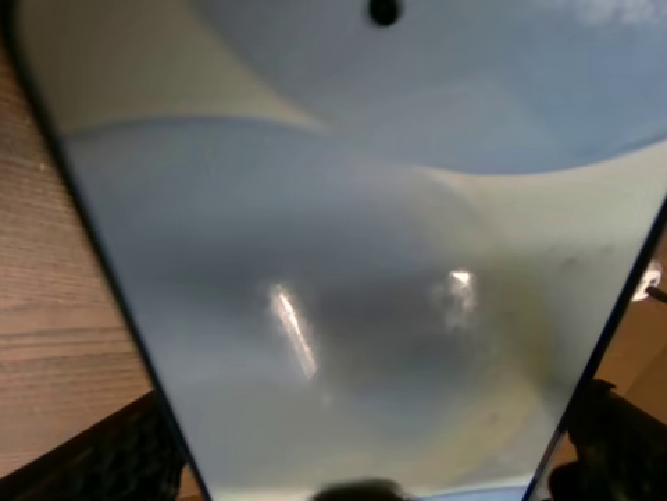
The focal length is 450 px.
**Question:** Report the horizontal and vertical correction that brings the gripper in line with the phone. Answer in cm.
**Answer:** Right by 0.2 centimetres, up by 5.4 centimetres.

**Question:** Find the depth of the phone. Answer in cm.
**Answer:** 6.1 centimetres.

